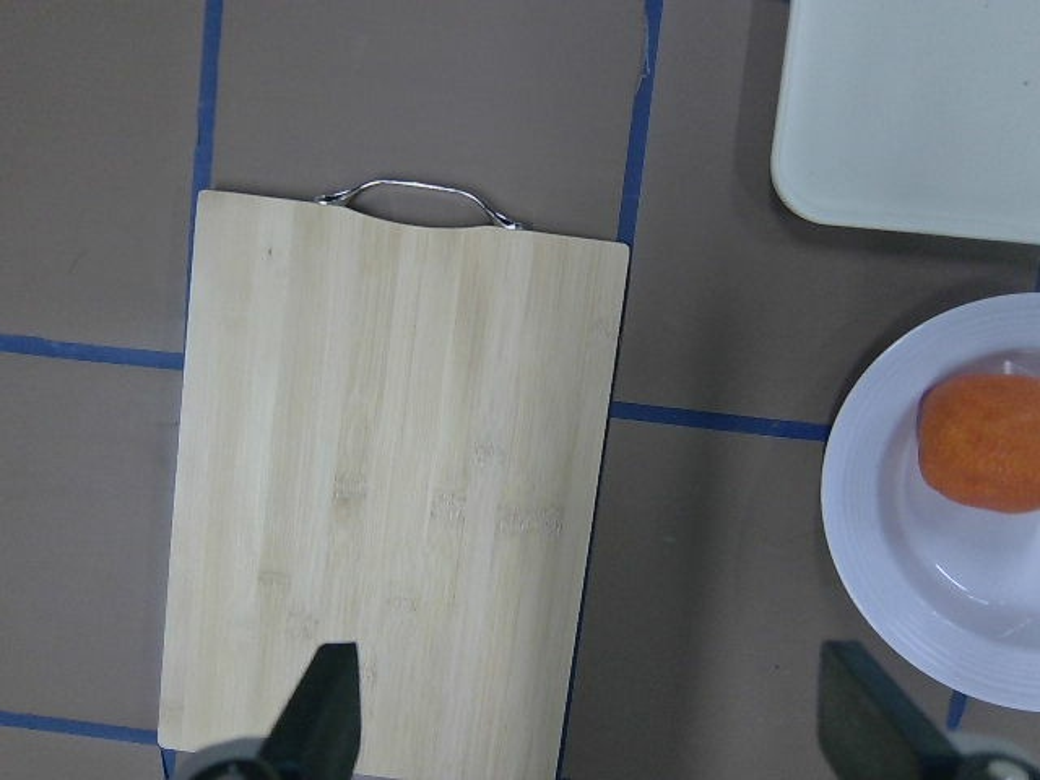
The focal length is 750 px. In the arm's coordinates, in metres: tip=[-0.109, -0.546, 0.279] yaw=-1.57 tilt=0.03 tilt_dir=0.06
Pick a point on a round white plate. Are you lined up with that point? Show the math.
Round white plate: at (940, 572)
Where the gripper would land: (550, 455)
Gap right in the picture ≈ 0.230 m
Gap up in the picture ≈ -0.078 m
Picture right, in the arm's axes = (cos(yaw), sin(yaw)) = (cos(-1.57), sin(-1.57)) = (0.001, -1.000)
Picture up, in the arm's axes = (-sin(yaw), cos(yaw)) = (1.000, 0.001)
Move = gap right · picture right + gap up · picture up = 0.230 · (0.001, -1.000) + (-0.078) · (1.000, 0.001) = (-0.078, -0.230) m
Goal = tip + move = (-0.109, -0.546) + (-0.078, -0.230) = (-0.187, -0.776) m
Distance to move = √((-0.078)² + (-0.230)²) = 0.243 m
Lined up (within 0.02 m)? 0.243 ≥ 0.02, so no
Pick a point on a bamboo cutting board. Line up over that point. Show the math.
Bamboo cutting board: at (395, 398)
Where the gripper would land: (550, 455)
Gap right in the picture ≈ -0.088 m
Gap up in the picture ≈ 0.034 m
Picture right, in the arm's axes = (cos(yaw), sin(yaw)) = (cos(-1.57), sin(-1.57)) = (0.001, -1.000)
Picture up, in the arm's axes = (-sin(yaw), cos(yaw)) = (1.000, 0.001)
Move = gap right · picture right + gap up · picture up = -0.088 · (0.001, -1.000) + 0.034 · (1.000, 0.001) = (0.034, 0.088) m
Goal = tip + move = (-0.109, -0.546) + (0.034, 0.088) = (-0.075, -0.458) m
Distance to move = √(0.034² + 0.088²) = 0.094 m
Lined up before moving (within 0.02 m)? 0.094 ≥ 0.02, so no
